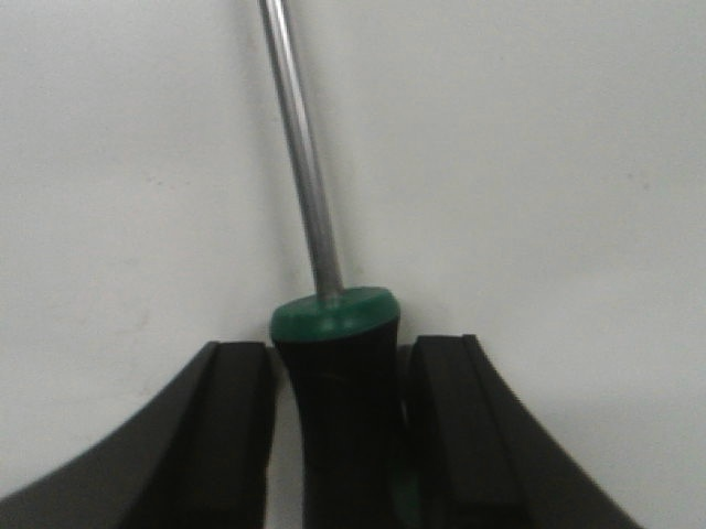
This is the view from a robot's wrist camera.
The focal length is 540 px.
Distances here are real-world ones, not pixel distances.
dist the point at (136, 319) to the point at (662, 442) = 5 inches
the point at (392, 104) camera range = 5 inches
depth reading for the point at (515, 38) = 5 inches
